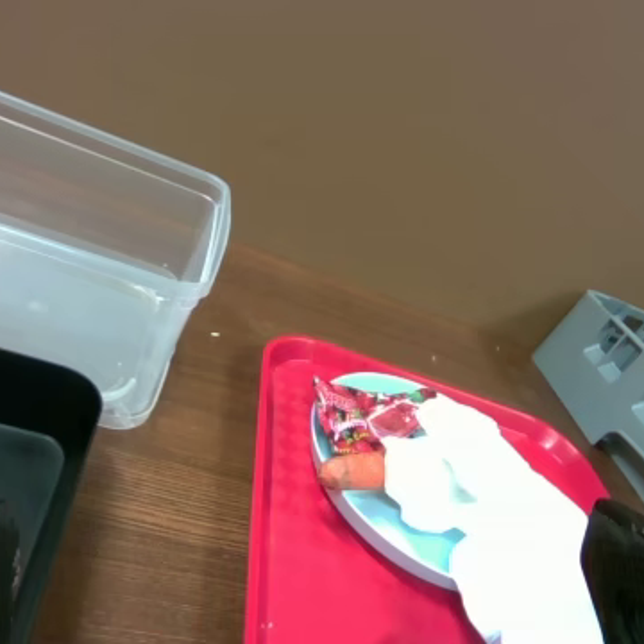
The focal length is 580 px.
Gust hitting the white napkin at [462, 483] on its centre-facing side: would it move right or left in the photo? Right
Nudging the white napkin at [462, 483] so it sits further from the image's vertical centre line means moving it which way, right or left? Right
